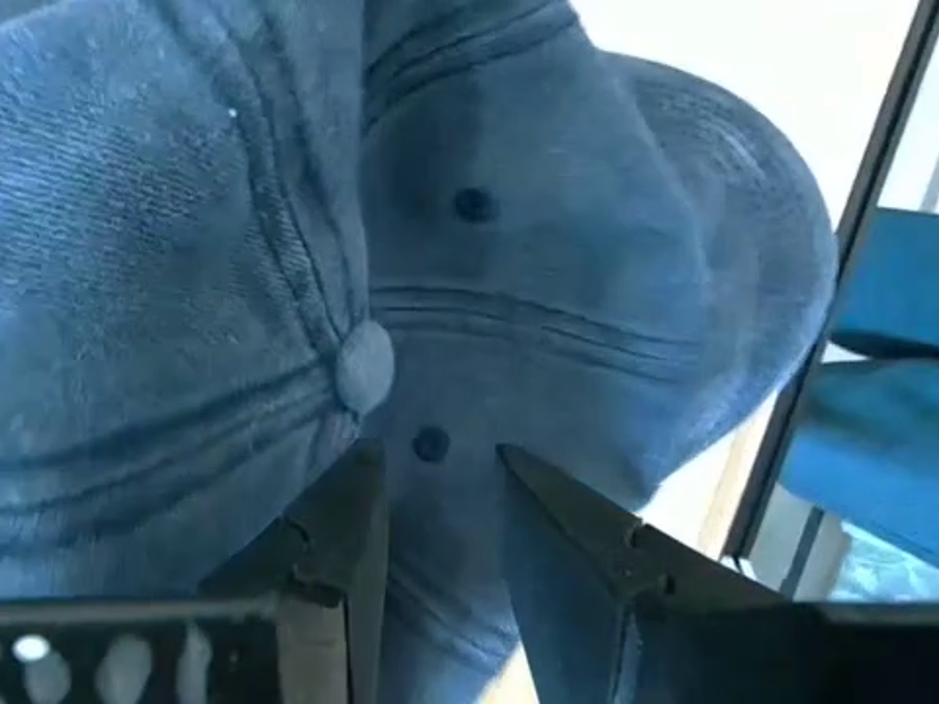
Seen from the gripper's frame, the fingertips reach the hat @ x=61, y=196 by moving 2.0 in left, 1.9 in up and 0.6 in back.
